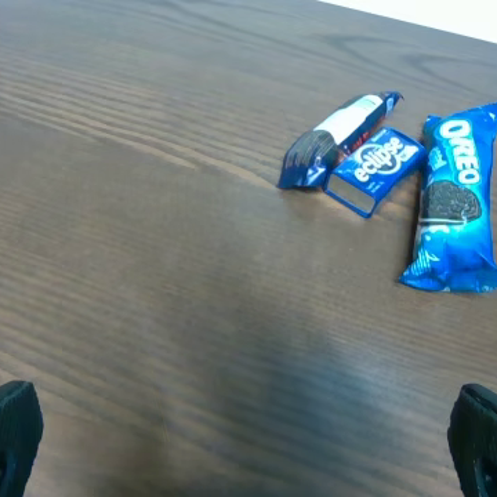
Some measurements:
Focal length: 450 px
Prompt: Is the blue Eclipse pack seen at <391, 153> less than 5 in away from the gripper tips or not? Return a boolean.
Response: false

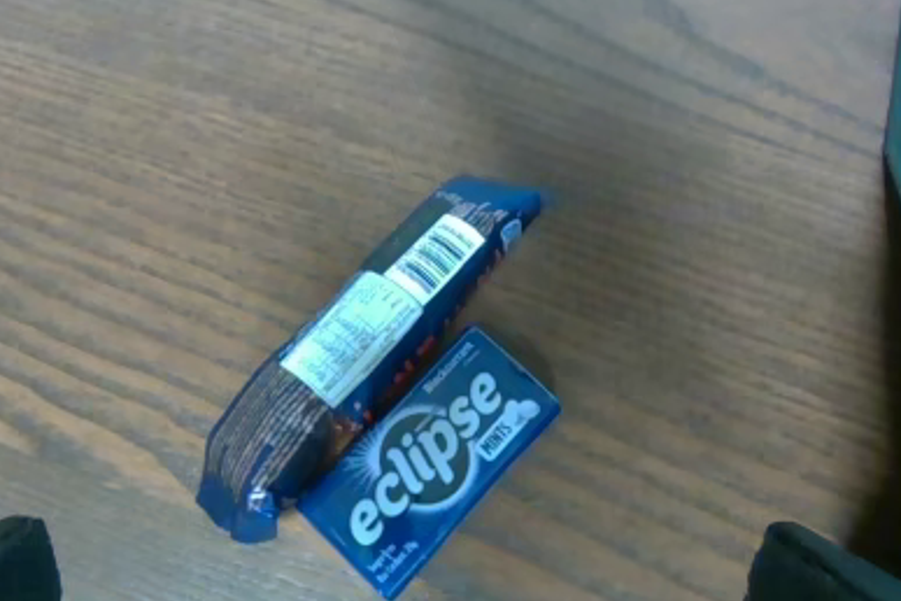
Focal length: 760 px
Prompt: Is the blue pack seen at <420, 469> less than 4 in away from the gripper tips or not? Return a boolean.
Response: false

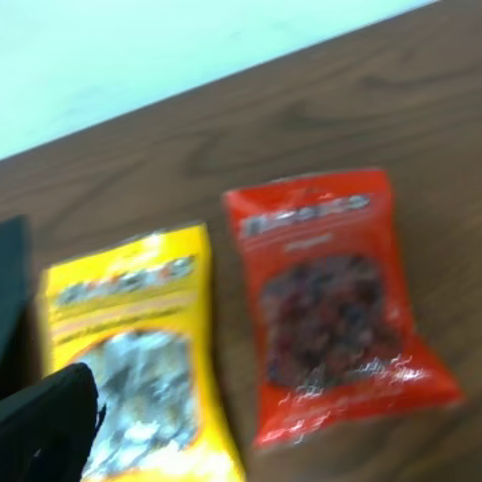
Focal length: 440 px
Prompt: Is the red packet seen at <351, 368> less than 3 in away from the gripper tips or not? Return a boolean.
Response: false

